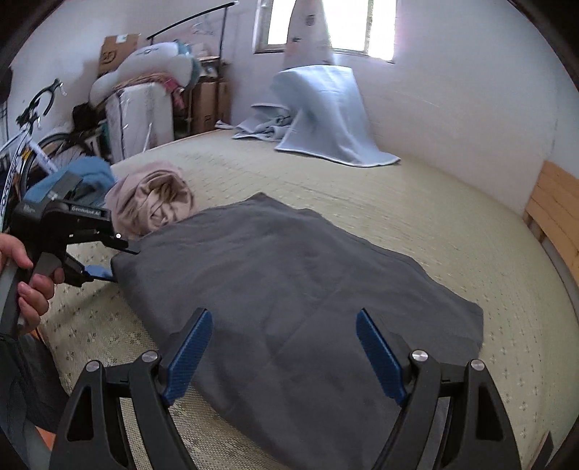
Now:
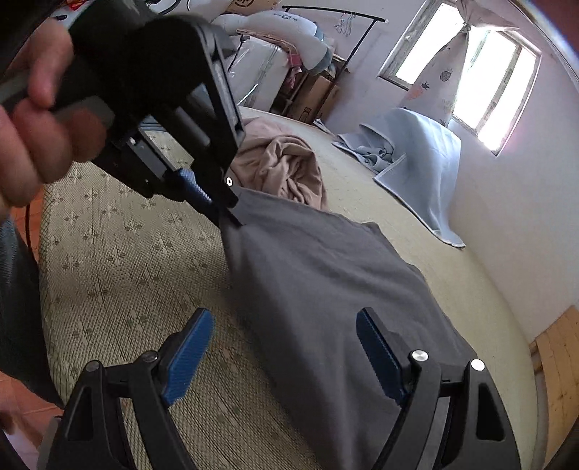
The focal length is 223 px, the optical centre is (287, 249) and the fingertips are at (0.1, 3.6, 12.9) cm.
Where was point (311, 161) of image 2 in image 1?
[174, 181]
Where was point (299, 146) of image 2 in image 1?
[159, 177]
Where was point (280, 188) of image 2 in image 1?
[150, 219]
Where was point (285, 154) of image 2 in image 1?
[153, 188]
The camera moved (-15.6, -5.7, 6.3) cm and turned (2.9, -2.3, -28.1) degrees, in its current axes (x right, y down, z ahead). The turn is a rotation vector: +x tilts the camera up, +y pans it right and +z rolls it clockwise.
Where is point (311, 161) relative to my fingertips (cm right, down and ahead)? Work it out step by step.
Same point in image 1: (174, 181)
Lens distortion: too large to triangulate
Depth ≈ 33.1 cm
Right of the camera ≈ 3.8 cm
Down from the camera ≈ -13.9 cm
From the fingertips = (right, down, depth) - fingertips = (3.8, -13.9, 33.1) - (0.1, 3.6, 12.9) = (3.7, -17.5, 20.2) cm
Between the fingers? no
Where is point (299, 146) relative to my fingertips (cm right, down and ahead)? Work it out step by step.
Same point in image 1: (159, 177)
Lens distortion: too large to triangulate
Depth ≈ 31.1 cm
Right of the camera ≈ 1.8 cm
Down from the camera ≈ -15.6 cm
From the fingertips = (right, down, depth) - fingertips = (1.8, -15.6, 31.1) - (0.1, 3.6, 12.9) = (1.7, -19.2, 18.2) cm
Between the fingers? no
